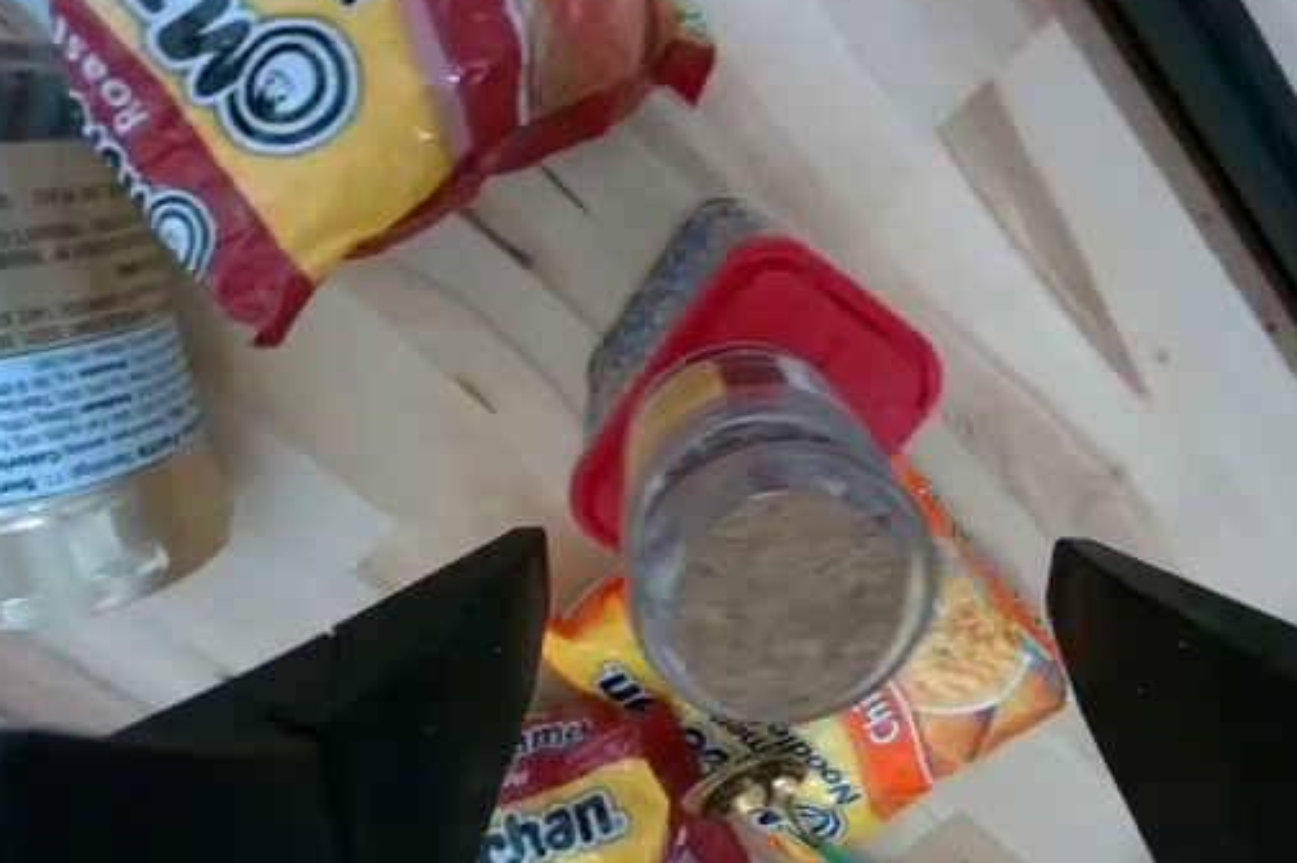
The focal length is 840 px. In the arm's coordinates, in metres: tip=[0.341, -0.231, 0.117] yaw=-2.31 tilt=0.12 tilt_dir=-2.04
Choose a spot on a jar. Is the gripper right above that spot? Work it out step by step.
Jar: pixel (782, 553)
Where the gripper would land: (807, 568)
Offset right in the image ≈ -0.005 m
Offset up in the image ≈ 0.007 m
Image right, in the arm's axes = (cos(yaw), sin(yaw)) = (cos(-2.31), sin(-2.31)) = (-0.674, -0.739)
Image up, in the arm's axes = (-sin(yaw), cos(yaw)) = (0.739, -0.674)
Move = offset right · image right + offset up · image up = -0.005 · (-0.674, -0.739) + 0.007 · (0.739, -0.674) = (0.009, -0.001) m
New position = tip + move = (0.341, -0.231) + (0.009, -0.001) = (0.350, -0.232) m
Length of the move = √(0.009² + (-0.001)²) = 0.009 m
Lined up (within 0.02 m)? 0.009 < 0.02, so yes
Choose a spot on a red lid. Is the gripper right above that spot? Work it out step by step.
Red lid: pixel (774, 299)
Where the gripper would land: (807, 568)
Offset right in the image ≈ 0.003 m
Offset up in the image ≈ 0.027 m
Image right, in the arm's axes = (cos(yaw), sin(yaw)) = (cos(-2.31), sin(-2.31)) = (-0.674, -0.739)
Image up, in the arm's axes = (-sin(yaw), cos(yaw)) = (0.739, -0.674)
Move = offset right · image right + offset up · image up = 0.003 · (-0.674, -0.739) + 0.027 · (0.739, -0.674) = (0.018, -0.020) m
New position = tip + move = (0.341, -0.231) + (0.018, -0.020) = (0.359, -0.251) m
Length of the move = √(0.018² + (-0.020)²) = 0.027 m
Lined up (within 0.02 m)? 0.027 ≥ 0.02, so no
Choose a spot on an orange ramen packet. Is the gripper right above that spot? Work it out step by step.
Orange ramen packet: pixel (974, 689)
Where the gripper would land: (807, 568)
Offset right in the image ≈ 0.073 m
Offset up in the image ≈ -0.098 m
Image right, in the arm's axes = (cos(yaw), sin(yaw)) = (cos(-2.31), sin(-2.31)) = (-0.674, -0.739)
Image up, in the arm's axes = (-sin(yaw), cos(yaw)) = (0.739, -0.674)
Move = offset right · image right + offset up · image up = 0.073 · (-0.674, -0.739) + (-0.098) · (0.739, -0.674) = (-0.122, 0.012) m
New position = tip + move = (0.341, -0.231) + (-0.122, 0.012) = (0.219, -0.219) m
Length of the move = √((-0.122)² + 0.012²) = 0.123 m
Lined up (within 0.02 m)? 0.123 ≥ 0.02, so no
